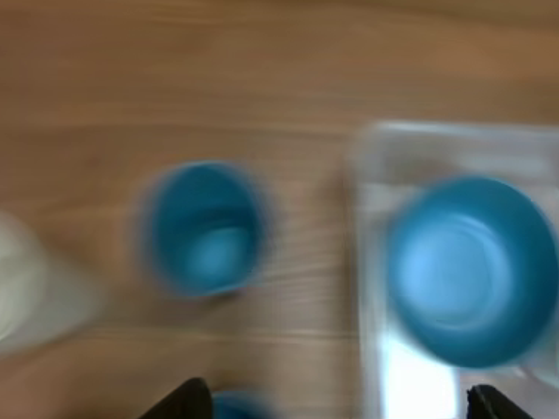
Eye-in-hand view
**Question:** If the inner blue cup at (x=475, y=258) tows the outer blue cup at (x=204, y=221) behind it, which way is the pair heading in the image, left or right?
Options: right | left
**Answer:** right

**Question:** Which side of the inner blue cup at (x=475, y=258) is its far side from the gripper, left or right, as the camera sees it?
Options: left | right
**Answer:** right

